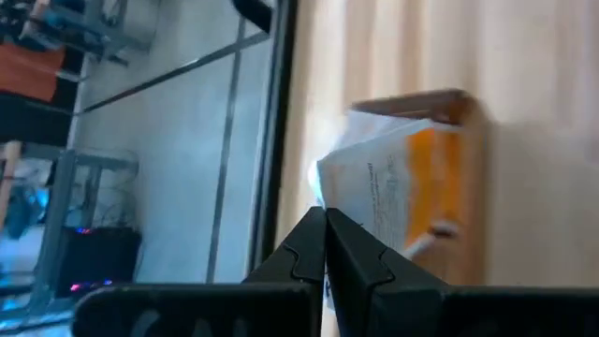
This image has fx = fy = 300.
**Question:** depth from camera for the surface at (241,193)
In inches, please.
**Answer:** The camera is 73.1 inches from the surface at (241,193).

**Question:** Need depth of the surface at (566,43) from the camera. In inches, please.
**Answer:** Depth: 7.2 inches.

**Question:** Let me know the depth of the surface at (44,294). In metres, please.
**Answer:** It's roughly 2.087 metres from the lens.

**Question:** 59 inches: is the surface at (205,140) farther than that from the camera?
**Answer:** Yep

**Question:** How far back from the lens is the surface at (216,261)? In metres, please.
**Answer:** Close to 1.896 metres.

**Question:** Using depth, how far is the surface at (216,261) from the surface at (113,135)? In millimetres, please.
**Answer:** It's about 2441 millimetres.

